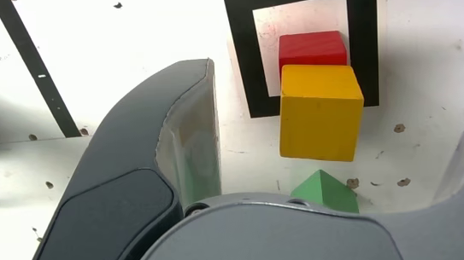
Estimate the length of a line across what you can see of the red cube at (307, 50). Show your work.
Physical size ≈ 4.0 cm
Edges: (278, 54), (345, 46)
Apparent size = √((345 − 278)² + (54 − 46)²) = 67 px
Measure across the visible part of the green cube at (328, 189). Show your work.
Physical size ≈ 4.7 cm
Edges: (303, 182), (357, 198)
Apparent size = √((357 − 303)² + (198 − 182)²) = 56 px
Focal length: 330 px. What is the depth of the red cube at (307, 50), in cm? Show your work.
Distance = focal length × physical size / apparent size = 330 × 4.0 / 67 = 19.7 cm
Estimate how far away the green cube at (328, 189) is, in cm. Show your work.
Distance = focal length × physical size / apparent size = 330 × 4.7 / 56 = 27.7 cm
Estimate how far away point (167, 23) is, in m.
0.250
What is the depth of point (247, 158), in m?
0.298
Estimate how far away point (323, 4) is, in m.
0.221
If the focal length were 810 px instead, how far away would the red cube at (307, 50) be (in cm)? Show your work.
Distance = focal length × physical size / apparent size = 810 × 4.0 / 67 = 48.4 cm
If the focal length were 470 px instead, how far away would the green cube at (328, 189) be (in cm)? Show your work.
Distance = focal length × physical size / apparent size = 470 × 4.7 / 56 = 39.4 cm
